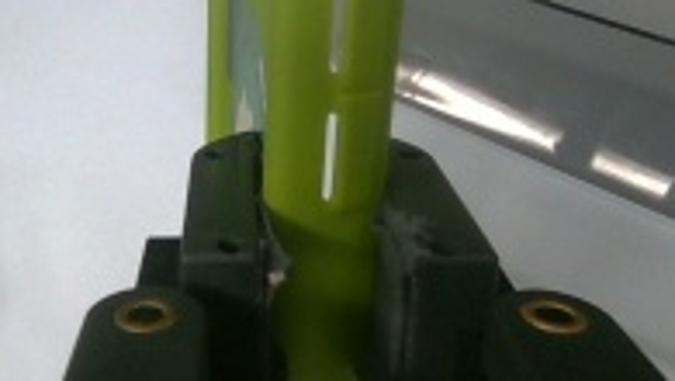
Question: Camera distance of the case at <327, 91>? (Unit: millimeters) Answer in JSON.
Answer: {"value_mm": 81}

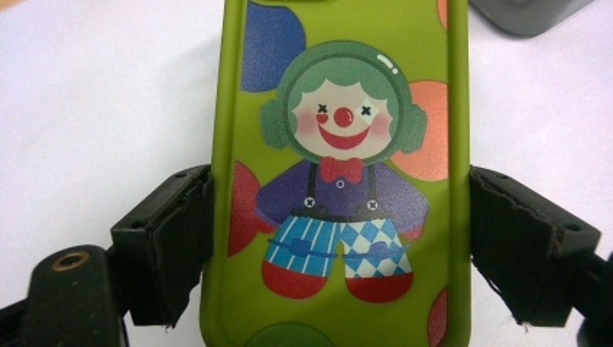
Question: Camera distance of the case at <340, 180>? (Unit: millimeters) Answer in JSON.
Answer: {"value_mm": 82}

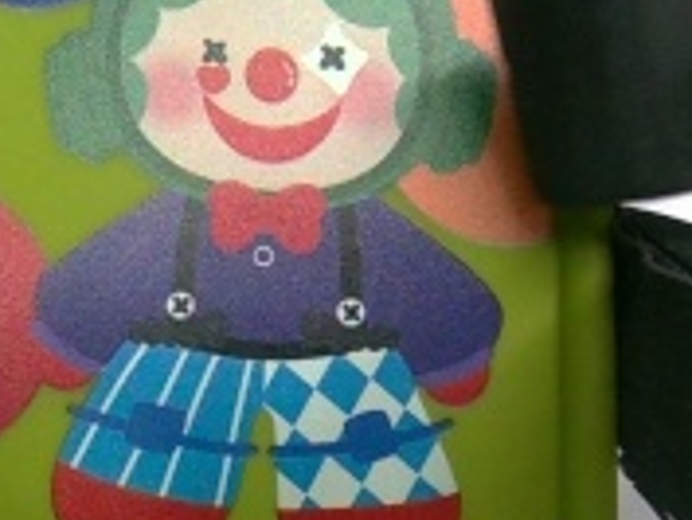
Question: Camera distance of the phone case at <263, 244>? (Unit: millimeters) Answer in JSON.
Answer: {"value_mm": 83}

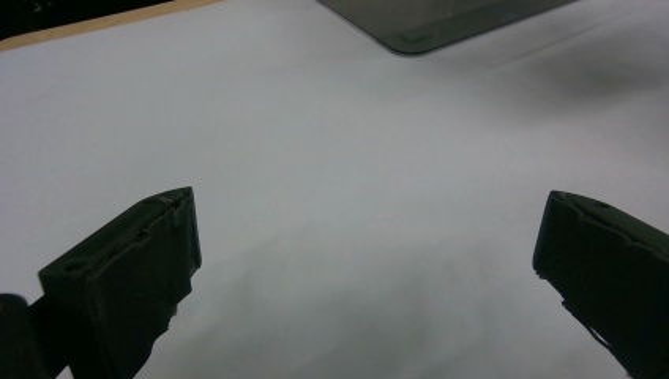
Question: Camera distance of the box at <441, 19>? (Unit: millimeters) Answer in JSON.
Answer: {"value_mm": 299}

